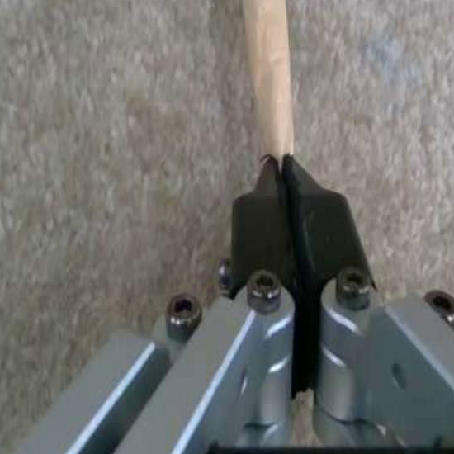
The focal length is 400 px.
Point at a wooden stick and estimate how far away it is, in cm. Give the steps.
Location: (266, 38)
Endpoints: (244, 24), (288, 20)
Apparent size = √((288 - 244)² + (24 - 20)²) = 44 px
Actual size ≈ 1.7 cm
Depth = focal length × actual size / apparent size = 400 × 1.7 / 44 = 15.5 cm
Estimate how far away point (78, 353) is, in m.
0.12
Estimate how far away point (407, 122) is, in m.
0.18
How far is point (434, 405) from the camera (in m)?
0.07
